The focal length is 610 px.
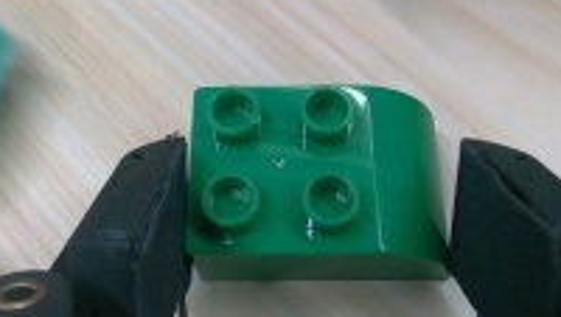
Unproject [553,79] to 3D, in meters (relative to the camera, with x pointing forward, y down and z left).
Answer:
(0.136, -0.018, -0.061)

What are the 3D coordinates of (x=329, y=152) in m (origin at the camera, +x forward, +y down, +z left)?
(0.092, -0.001, -0.007)

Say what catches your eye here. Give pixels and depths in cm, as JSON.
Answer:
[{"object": "green four-stud brick", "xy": [315, 183], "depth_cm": 8.8}]

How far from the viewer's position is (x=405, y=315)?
11.5cm

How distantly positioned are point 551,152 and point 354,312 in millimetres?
54

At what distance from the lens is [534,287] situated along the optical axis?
0.237 feet

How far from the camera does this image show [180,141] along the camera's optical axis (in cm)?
9.4

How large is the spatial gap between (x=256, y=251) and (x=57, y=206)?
56 millimetres

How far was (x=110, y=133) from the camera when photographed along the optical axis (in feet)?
0.429

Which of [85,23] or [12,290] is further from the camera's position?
[85,23]

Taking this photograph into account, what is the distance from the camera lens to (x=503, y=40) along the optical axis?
141mm

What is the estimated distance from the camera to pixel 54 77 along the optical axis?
0.450ft

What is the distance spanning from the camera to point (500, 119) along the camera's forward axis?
0.433 ft

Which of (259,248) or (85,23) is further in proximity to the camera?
(85,23)

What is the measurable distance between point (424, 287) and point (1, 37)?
0.102 meters

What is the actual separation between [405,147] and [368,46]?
0.052 meters

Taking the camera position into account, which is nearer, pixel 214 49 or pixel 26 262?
pixel 26 262

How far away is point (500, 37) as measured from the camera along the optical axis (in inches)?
5.55
